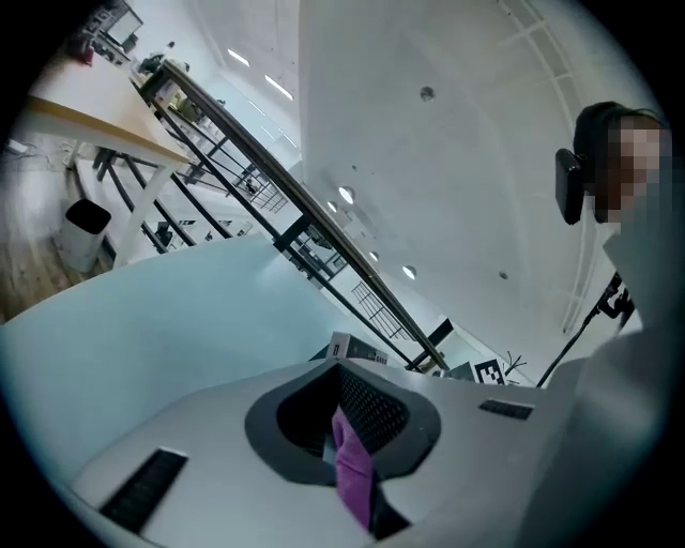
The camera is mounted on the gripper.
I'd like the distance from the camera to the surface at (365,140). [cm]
301
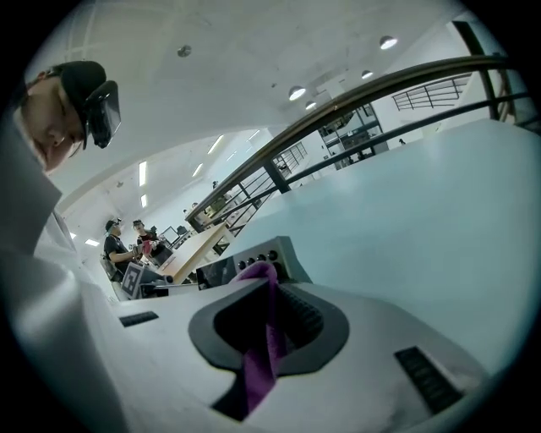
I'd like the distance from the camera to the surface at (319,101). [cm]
426
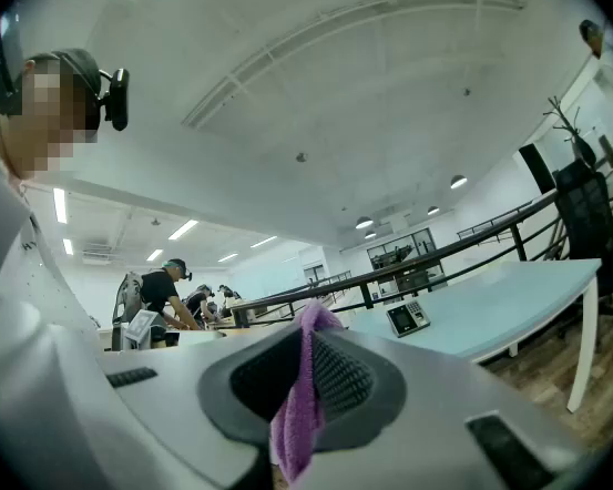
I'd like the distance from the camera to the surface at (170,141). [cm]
152
